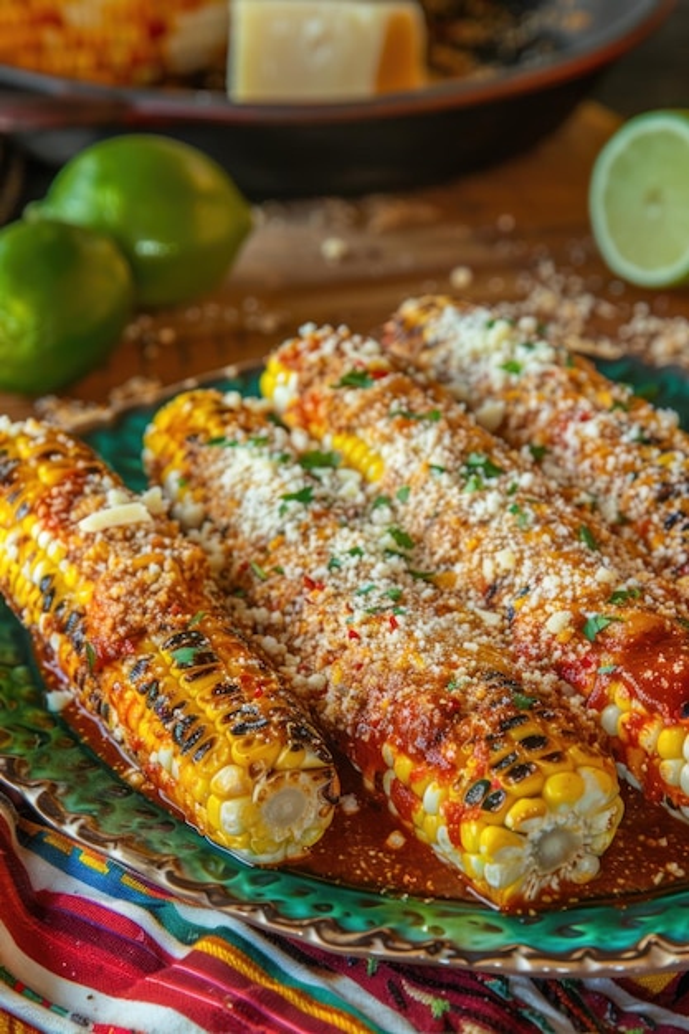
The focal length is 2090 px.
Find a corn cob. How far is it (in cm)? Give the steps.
Location: (387, 654)
Edge pixels: (169, 407), (585, 877)
Span in pixels = √((585 - 169)² + (877 - 407)²) = 628 px
Actual span ≈ 13.8 cm
Depth = focal length · actual span / span in pixels = 2090 · 13.8 / 628 = 45.9 cm
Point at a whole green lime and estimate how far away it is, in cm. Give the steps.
Location: (154, 212)
Edge pixels: (66, 162), (235, 256)
Span in pixels = √((235 - 66)² + (256 - 162)²) = 193 px
Actual span ≈ 6.1 cm
Depth = focal length · actual span / span in pixels = 2090 · 6.1 / 193 = 66.1 cm
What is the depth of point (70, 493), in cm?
49.7
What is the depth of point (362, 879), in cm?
43.9
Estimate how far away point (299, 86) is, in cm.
76.0
